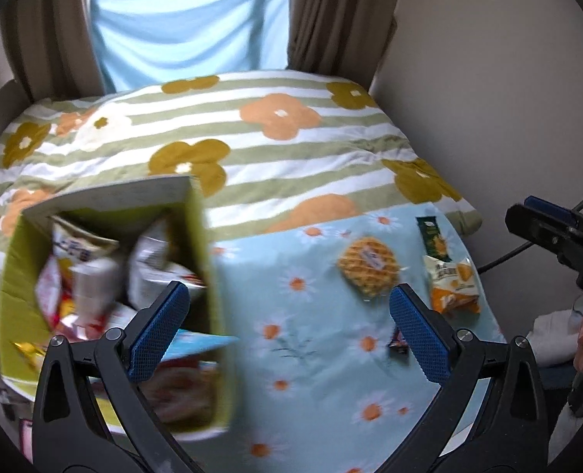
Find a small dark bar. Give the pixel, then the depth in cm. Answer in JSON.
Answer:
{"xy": [398, 345], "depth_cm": 28.4}

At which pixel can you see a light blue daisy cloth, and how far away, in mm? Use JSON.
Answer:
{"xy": [313, 386], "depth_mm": 248}

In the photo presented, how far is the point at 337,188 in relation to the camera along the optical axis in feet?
2.189

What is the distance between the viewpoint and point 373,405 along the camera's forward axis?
0.793ft

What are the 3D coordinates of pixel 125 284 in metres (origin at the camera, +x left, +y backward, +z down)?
(0.212, -0.248, 0.067)

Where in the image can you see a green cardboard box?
(209,274)

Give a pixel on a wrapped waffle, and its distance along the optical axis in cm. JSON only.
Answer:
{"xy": [367, 268], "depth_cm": 32.5}

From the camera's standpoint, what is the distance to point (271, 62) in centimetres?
105.6

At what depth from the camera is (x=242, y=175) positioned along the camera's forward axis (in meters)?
0.650

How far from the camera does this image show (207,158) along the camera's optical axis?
662 millimetres

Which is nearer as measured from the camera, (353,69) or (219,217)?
(219,217)

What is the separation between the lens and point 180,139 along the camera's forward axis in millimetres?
689

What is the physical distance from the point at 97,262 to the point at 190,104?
811 millimetres

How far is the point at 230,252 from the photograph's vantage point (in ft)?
1.132

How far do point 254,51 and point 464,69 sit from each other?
104.3 cm

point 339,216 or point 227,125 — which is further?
point 227,125

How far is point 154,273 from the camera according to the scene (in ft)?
0.711

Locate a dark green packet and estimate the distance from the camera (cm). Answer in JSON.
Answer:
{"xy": [433, 237], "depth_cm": 38.8}

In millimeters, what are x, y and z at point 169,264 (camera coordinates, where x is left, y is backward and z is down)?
(134, -237, 33)

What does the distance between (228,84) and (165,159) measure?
1.611 feet

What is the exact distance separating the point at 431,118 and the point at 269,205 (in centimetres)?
84.2

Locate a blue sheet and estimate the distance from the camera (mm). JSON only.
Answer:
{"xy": [182, 30], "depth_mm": 747}
